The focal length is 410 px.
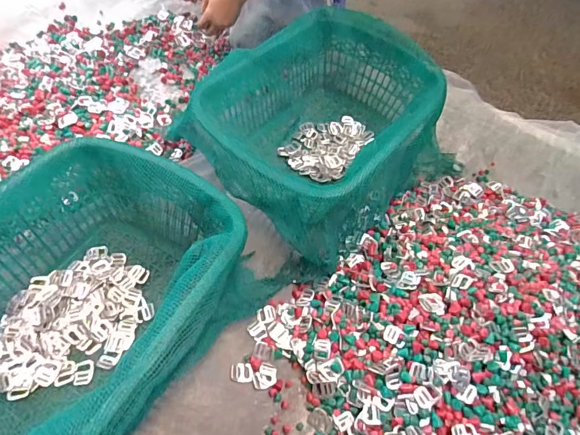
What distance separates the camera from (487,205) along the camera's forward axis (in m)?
0.806

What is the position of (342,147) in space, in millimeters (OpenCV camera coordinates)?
(114, -152, 888)

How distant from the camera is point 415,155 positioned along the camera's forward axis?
0.754 metres

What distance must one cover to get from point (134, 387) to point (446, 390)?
40.1 centimetres

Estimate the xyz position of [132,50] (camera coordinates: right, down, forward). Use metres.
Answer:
(-0.414, -0.439, 1.068)

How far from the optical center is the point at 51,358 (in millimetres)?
591

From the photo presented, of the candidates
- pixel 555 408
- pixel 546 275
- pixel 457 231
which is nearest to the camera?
pixel 555 408

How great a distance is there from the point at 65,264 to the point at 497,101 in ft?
4.211

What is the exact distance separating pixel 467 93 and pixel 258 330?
81.0 centimetres

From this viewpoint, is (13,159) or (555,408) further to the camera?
(13,159)

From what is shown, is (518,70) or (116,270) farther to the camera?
(518,70)

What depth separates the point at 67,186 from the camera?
2.168 ft

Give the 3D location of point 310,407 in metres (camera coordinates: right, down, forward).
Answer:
(0.029, 0.278, 0.594)

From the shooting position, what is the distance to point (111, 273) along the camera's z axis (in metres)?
0.677

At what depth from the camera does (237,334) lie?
2.103 ft

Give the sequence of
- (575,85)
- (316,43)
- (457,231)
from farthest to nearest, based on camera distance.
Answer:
1. (575,85)
2. (316,43)
3. (457,231)

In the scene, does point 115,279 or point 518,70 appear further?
point 518,70

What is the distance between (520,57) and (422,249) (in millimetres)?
1112

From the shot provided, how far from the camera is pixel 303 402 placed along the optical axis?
0.600 m

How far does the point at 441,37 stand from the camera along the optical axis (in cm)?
149.8

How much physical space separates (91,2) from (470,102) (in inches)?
43.96

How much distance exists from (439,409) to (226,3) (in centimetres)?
91.0

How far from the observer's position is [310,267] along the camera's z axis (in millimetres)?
718
